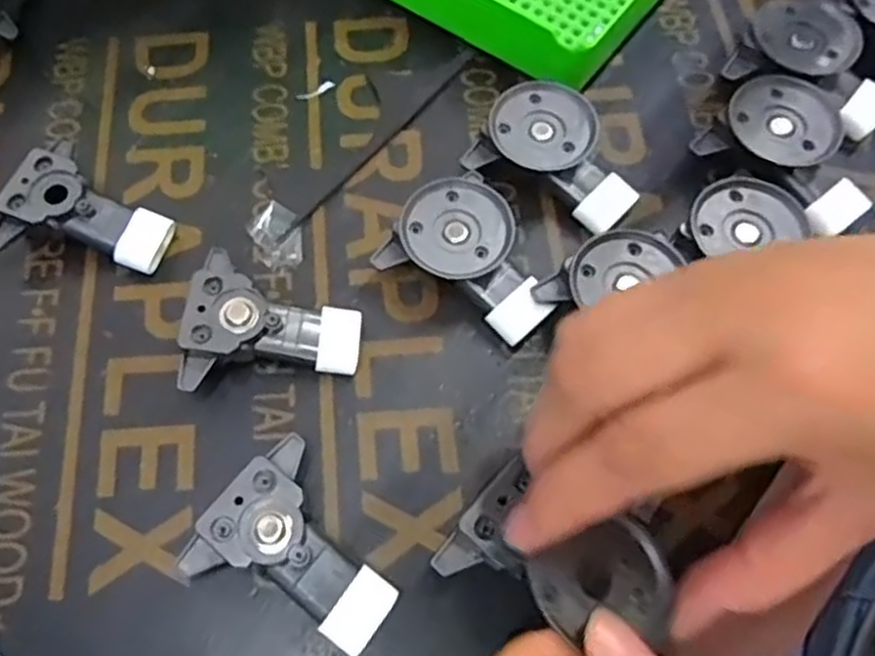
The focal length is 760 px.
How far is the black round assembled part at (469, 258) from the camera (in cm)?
30.1
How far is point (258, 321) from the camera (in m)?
0.280
